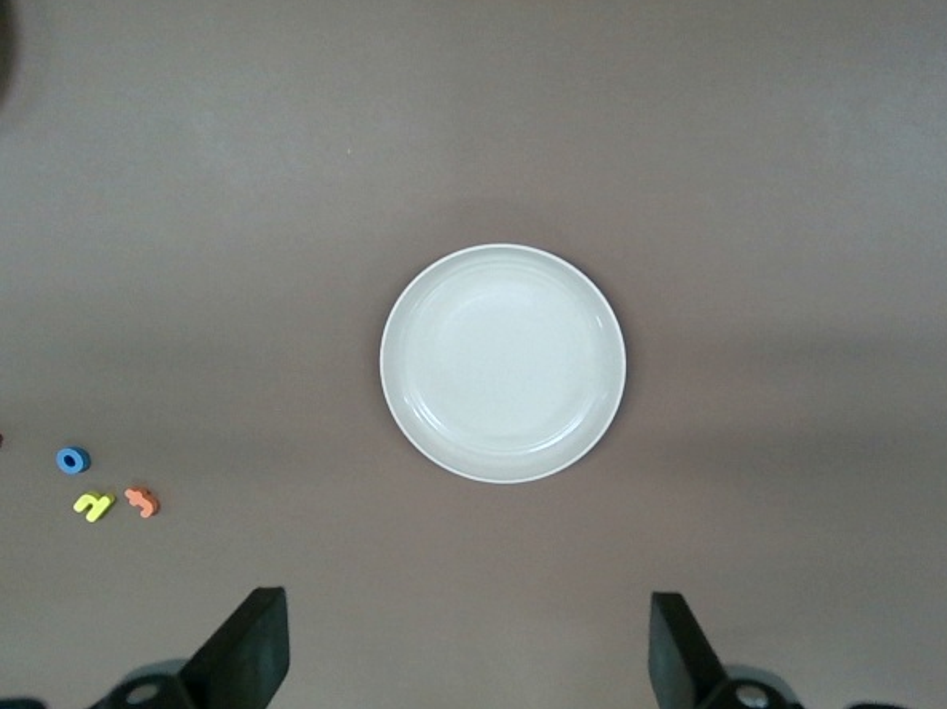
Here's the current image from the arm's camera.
**Question:** Move the jaws to point at the beige plate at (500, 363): how far each way? Tell me briefly.
**Answer:** Approximately 0.1 in to the right and 1.3 in up.

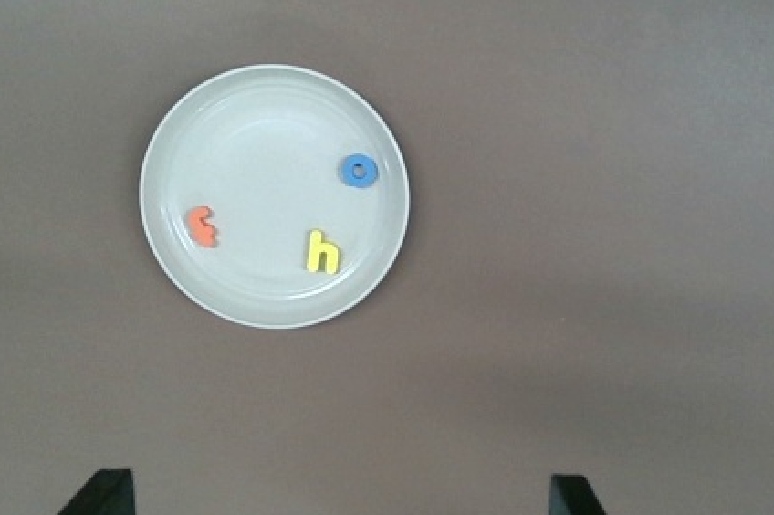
**Question:** Move the jaws to point at the beige plate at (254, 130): how far each way? Tell me briefly.
**Answer:** Approximately 3.6 in to the left and 3.7 in up.

